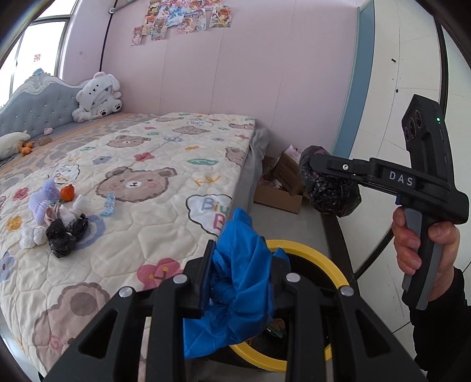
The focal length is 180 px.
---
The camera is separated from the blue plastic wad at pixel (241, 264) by 95 mm.
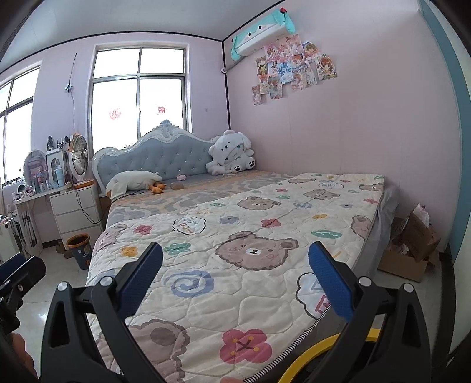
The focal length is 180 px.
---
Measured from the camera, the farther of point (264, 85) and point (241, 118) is point (241, 118).
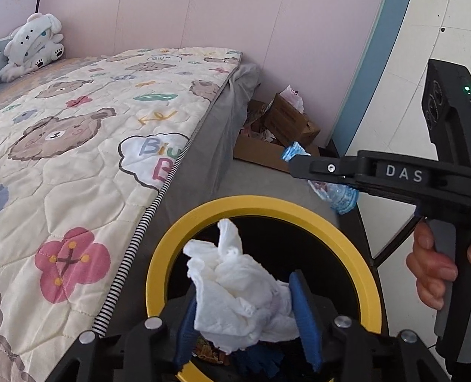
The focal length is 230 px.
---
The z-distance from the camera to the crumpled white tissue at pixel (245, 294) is 94 mm.
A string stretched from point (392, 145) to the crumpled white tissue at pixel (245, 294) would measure 976 mm.
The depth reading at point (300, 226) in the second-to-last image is 641 mm.
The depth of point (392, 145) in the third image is 786 mm.
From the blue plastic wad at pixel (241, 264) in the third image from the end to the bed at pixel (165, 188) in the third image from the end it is 391 mm.
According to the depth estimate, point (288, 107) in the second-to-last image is 1828 mm from the camera.
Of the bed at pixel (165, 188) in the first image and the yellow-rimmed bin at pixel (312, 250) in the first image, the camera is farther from the bed.
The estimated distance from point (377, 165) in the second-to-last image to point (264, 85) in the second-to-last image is 1616 mm.
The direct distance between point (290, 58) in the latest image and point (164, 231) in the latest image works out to 1486 mm.
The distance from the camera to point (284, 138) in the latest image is 1373 mm.
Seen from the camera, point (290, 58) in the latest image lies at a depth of 1326 mm.
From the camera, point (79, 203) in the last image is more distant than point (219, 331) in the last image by 139 mm.
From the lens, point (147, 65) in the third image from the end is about 1412 mm away.
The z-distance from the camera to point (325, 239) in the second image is 506 mm.
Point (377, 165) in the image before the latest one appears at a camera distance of 1189 mm.
